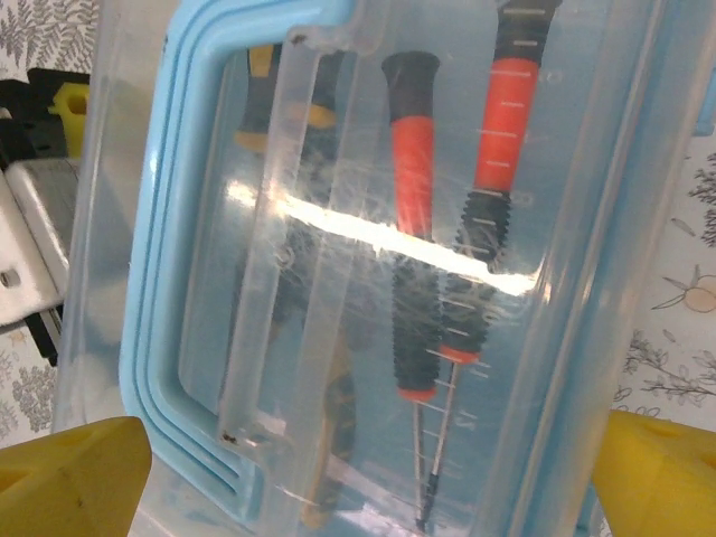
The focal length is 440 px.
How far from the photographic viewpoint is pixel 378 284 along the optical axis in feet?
0.369

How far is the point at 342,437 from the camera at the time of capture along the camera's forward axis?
11.7cm

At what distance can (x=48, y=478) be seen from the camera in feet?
0.217

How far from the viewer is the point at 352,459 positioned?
4.58 inches

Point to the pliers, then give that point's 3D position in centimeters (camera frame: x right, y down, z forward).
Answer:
[293, 106], at (-1.8, -4.3, 11.7)

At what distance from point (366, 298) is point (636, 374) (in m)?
0.134

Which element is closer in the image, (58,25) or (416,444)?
(416,444)

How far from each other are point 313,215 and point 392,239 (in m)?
0.023

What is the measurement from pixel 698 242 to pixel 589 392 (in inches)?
4.51

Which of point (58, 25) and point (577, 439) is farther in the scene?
point (58, 25)

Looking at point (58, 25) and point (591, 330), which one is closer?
point (591, 330)

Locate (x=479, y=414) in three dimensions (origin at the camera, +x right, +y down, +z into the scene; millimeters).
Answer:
(28, 35, 103)

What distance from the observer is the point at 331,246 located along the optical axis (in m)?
0.117

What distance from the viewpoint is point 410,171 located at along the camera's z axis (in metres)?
0.109

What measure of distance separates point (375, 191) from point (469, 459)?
2.73 inches

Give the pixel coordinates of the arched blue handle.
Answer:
(168, 280)

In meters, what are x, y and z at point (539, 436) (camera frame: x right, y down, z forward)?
(0.040, 0.038, 0.098)

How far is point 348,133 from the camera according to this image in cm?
11.4

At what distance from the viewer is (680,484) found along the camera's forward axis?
2.65 inches
